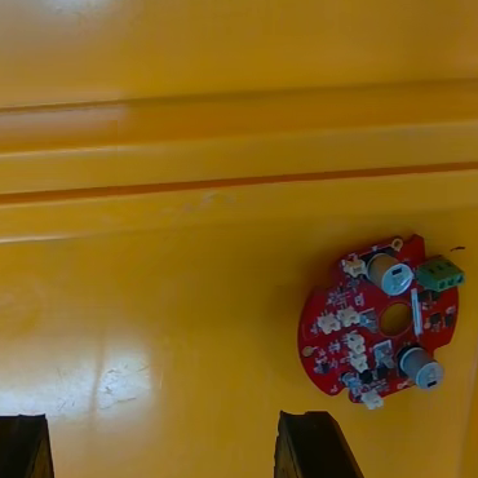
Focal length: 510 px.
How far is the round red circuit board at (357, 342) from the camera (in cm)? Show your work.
Actual size ≈ 8.8 cm
Edge pixels: (319, 388), (430, 258)
Apparent size = sqrt((430 - 319)^2 + (388 - 258)^2) = 171 px
Depth = focal length * actual size / apparent size = 510 * 8.8 / 171 = 26.2 cm
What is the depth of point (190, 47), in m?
0.225
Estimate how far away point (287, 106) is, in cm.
21.2
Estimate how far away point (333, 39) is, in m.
0.226
